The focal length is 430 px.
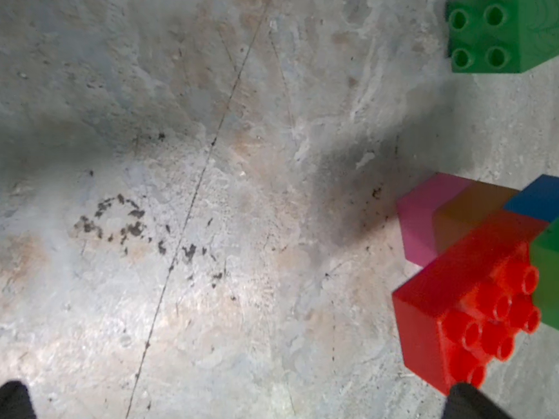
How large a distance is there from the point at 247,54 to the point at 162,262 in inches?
2.93

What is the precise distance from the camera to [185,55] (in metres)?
0.136

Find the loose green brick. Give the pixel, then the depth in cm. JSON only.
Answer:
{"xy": [506, 23], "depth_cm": 18.3}

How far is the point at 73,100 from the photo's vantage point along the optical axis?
4.73 inches

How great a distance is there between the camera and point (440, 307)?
147 mm

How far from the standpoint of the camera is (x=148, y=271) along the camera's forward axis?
0.148 metres

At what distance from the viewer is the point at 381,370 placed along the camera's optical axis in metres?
0.234

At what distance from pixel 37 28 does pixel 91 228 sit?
58 mm

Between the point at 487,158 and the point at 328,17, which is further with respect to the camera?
the point at 487,158

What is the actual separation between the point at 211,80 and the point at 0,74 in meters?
0.064

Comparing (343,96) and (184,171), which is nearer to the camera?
(184,171)

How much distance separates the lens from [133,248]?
143 millimetres

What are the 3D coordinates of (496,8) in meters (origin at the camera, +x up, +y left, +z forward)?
(0.079, -0.090, 0.183)

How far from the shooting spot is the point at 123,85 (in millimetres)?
127

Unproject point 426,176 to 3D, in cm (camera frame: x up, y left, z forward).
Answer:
(1.6, -7.0, 22.0)

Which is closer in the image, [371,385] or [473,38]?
[473,38]

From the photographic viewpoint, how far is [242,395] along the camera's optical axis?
18.6cm

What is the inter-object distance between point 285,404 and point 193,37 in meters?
0.149
